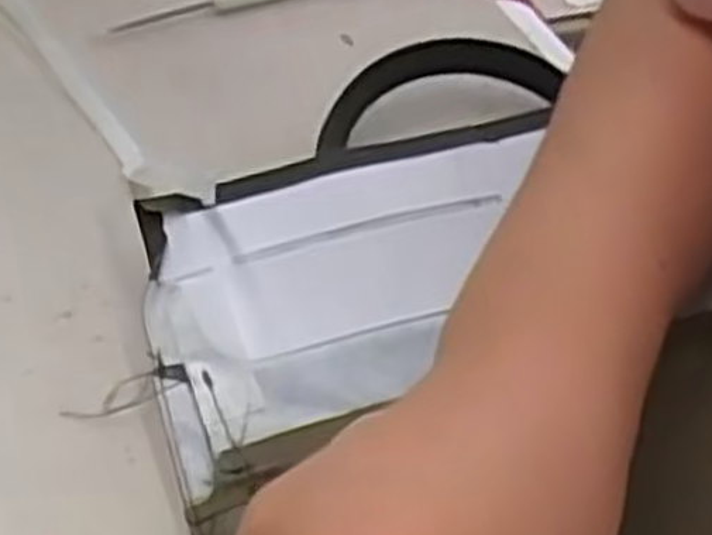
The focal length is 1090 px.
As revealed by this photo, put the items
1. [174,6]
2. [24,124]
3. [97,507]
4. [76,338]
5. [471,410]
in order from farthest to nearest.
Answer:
[174,6] → [24,124] → [76,338] → [97,507] → [471,410]

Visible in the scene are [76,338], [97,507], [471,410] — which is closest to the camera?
[471,410]

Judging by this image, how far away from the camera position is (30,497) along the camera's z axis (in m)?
0.299

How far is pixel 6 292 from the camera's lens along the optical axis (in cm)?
35.0

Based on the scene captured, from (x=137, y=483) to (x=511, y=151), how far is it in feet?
0.558

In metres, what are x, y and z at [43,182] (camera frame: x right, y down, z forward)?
(-0.112, -0.030, 0.388)

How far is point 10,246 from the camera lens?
14.31 inches

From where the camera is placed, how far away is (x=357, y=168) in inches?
14.30

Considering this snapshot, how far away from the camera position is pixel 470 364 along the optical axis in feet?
0.819

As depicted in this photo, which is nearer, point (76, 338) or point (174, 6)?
point (76, 338)

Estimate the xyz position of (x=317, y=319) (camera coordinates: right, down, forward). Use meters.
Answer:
(-0.012, 0.016, 0.328)

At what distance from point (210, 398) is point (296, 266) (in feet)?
0.176

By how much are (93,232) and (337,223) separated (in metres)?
0.085

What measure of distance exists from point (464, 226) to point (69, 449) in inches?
5.55

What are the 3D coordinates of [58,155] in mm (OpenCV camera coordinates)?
(-109, -40, 397)

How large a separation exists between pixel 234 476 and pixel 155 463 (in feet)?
0.080

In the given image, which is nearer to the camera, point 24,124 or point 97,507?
point 97,507

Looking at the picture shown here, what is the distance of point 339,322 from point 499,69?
0.436ft

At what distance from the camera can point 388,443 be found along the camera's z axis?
0.230 m

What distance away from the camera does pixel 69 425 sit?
1.035 feet

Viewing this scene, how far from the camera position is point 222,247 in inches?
13.57

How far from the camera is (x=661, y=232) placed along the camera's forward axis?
0.889 feet

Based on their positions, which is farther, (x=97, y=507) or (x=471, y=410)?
(x=97, y=507)
